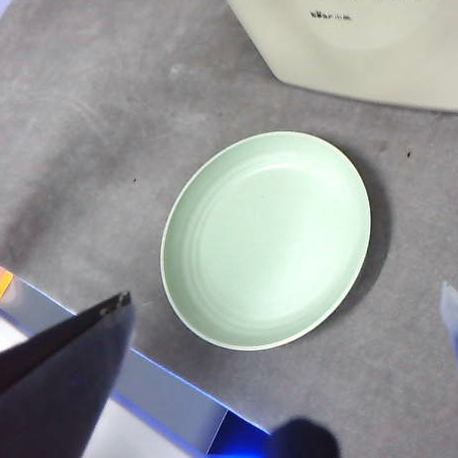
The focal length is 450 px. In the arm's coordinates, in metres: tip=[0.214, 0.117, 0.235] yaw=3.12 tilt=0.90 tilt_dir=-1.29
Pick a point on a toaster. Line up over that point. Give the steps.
Toaster: at (448, 44)
Spot straight below the gripper: (398, 390)
Offset right in the image ~ 0.068 m
Offset up in the image ~ 0.202 m
Image right, in the arm's axes = (cos(yaw), sin(yaw)) = (cos(3.12), sin(3.12)) = (-1.000, 0.022)
Image up, in the arm's axes = (-sin(yaw), cos(yaw)) = (-0.022, -1.000)
Move = offset right * image right + offset up * image up = 0.068 * (-1.000, 0.022) + 0.202 * (-0.022, -1.000) = (-0.072, -0.201) m
New position = tip + move = (0.214, 0.117) + (-0.072, -0.201) = (0.142, -0.084) m
Distance to move = sqrt((-0.072)**2 + (-0.201)**2) = 0.214 m
Lined up before the move (within 0.02 m)? 0.214 >= 0.02, so no
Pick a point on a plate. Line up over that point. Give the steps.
Plate: at (266, 232)
Spot straight below the gripper: (398, 390)
Offset right in the image ~ -0.102 m
Offset up in the image ~ 0.134 m
Image right, in the arm's axes = (cos(yaw), sin(yaw)) = (cos(3.12), sin(3.12)) = (-1.000, 0.022)
Image up, in the arm's axes = (-sin(yaw), cos(yaw)) = (-0.022, -1.000)
Move = offset right * image right + offset up * image up = -0.102 * (-1.000, 0.022) + 0.134 * (-0.022, -1.000) = (0.099, -0.136) m
New position = tip + move = (0.214, 0.117) + (0.099, -0.136) = (0.313, -0.019) m
Distance to move = sqrt(0.099**2 + (-0.136)**2) = 0.168 m
Lined up before the move (within 0.02 m)? 0.168 >= 0.02, so no
